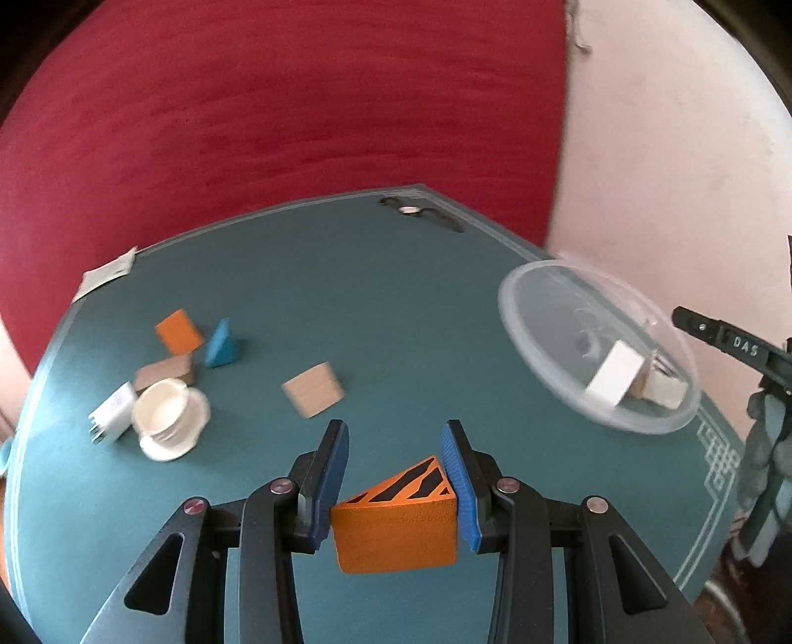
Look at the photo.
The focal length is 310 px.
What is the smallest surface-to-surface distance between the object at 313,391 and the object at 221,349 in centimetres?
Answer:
Around 6.7 cm.
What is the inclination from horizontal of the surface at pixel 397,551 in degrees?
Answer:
Around 47 degrees.
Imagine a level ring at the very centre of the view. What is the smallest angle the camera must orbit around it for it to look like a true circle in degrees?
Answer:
Around 50 degrees.
